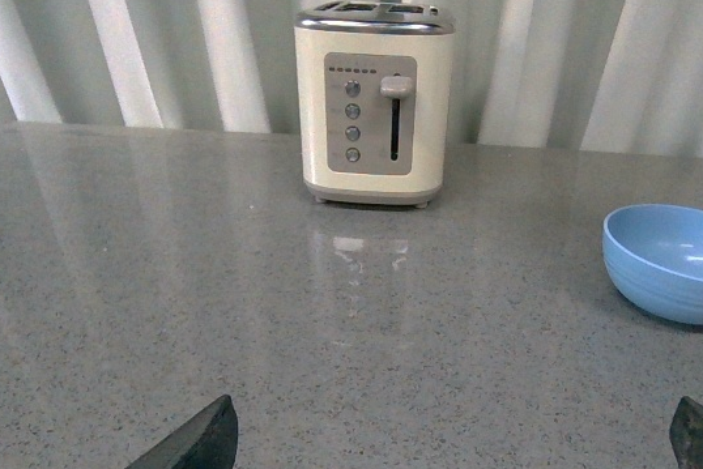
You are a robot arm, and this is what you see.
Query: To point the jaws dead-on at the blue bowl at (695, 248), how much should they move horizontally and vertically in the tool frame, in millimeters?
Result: Right 238 millimetres, down 106 millimetres.
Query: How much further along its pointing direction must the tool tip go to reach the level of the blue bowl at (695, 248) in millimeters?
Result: 320 millimetres.
